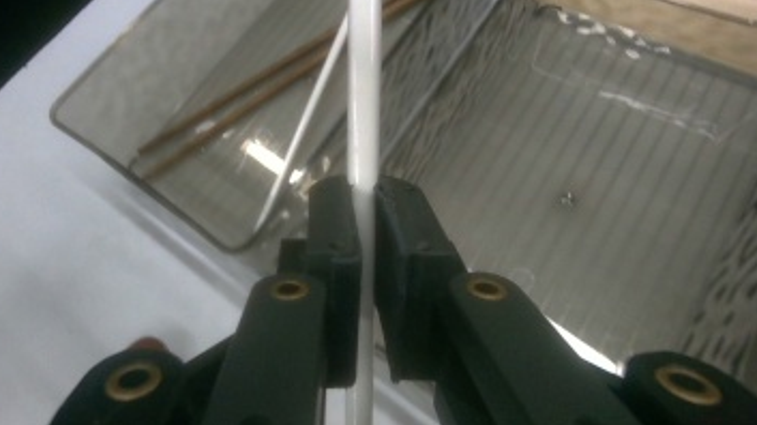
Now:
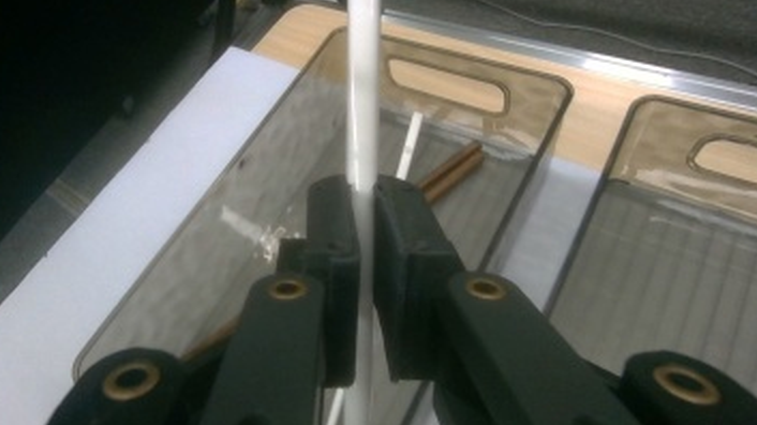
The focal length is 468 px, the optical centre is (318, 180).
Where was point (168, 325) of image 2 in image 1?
[139, 105]
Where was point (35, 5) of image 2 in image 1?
out of view
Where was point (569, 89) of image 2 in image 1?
out of view
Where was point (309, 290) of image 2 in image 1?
on the gripper
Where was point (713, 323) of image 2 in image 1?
[605, 116]
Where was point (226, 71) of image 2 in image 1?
out of view
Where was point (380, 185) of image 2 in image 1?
on the gripper
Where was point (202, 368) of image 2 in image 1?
on the gripper
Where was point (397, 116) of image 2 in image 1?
out of view
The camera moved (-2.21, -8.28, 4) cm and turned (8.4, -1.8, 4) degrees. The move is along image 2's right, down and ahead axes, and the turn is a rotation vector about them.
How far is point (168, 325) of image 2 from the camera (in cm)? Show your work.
Same point in image 1: (139, 105)
Lens distortion: small
Without the rotation = (139, 105) rotated by (-8.4, 1.8, -4) degrees = (155, 186)
Disparity in y = 186 - 325 = -139 px
Pixels from centre = 186 - 180 = 6 px
Depth = (focal length * move down - pixels from centre * move ahead) / disparity = (468 * (-8.28) - 6 * 4) / (-139) = (-3875.04 - 24) / (-139) = -3899.04 / (-139) = 28.1 cm
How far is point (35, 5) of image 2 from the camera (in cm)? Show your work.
Same point in image 1: out of view, so can't triangulate
Estimated depth ~ 106.4 cm
